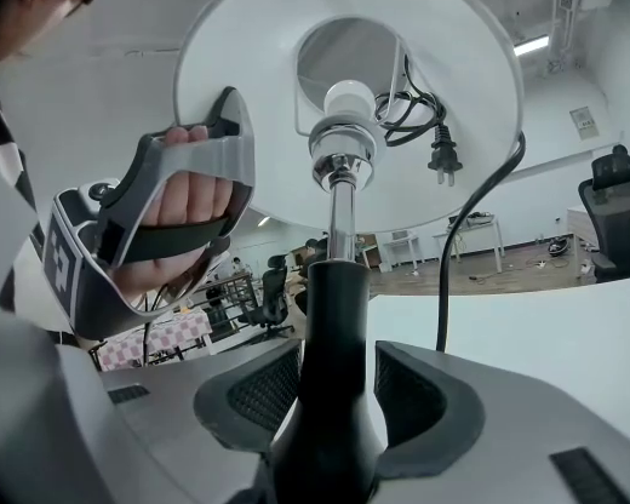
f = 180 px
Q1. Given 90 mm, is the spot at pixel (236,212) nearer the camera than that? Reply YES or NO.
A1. NO

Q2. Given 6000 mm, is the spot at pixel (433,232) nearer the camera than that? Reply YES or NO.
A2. YES

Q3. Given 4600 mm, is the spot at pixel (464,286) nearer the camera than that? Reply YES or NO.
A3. YES

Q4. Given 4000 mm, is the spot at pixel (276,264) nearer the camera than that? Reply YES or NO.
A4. YES

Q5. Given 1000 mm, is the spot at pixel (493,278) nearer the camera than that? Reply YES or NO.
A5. NO

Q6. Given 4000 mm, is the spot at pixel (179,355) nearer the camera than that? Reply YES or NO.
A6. YES

